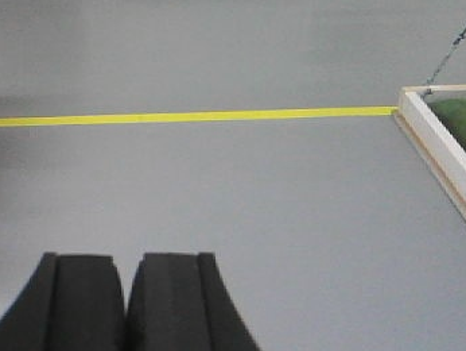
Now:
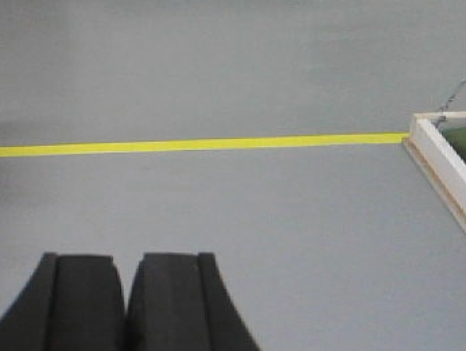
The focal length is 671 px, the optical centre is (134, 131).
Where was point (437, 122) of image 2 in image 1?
[423, 94]
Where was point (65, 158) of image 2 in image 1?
[79, 127]
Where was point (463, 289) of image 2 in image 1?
[440, 237]
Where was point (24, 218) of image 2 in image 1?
[42, 177]
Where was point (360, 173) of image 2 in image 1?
[351, 141]
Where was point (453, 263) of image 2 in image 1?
[432, 216]
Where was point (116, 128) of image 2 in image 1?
[126, 102]
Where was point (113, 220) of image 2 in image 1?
[123, 180]
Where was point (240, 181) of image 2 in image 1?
[240, 147]
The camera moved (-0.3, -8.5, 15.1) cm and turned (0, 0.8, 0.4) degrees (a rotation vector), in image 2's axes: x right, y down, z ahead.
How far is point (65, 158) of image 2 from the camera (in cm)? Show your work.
Match in image 1: (79, 127)
Lens distortion: small
Corrected for the turn = (79, 127) rotated by (0, -0.8, -0.4) degrees = (70, 127)
Parallax in y = 127 - 158 = -31 px
Pixels from centre = 127 - 131 = -4 px
Depth = (focal length · move down - pixels from centre · move ahead) / parallax = (671 · (-8.5) - (-4) · 15.1) / (-31) = (-5703.5 - (-60.4)) / (-31) = -5643.1 / (-31) = 182.0 cm
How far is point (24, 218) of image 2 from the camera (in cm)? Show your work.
Match in image 1: (42, 177)
Lens distortion: small
Corrected for the turn = (42, 177) rotated by (0, -0.8, -0.4) degrees = (33, 178)
Parallax in y = 178 - 218 = -40 px
Pixels from centre = 178 - 131 = 47 px
Depth = (focal length · move down - pixels from centre · move ahead) / parallax = (671 · (-8.5) - 47 · 15.1) / (-40) = (-5703.5 - 709.7) / (-40) = -6413.2 / (-40) = 160.3 cm
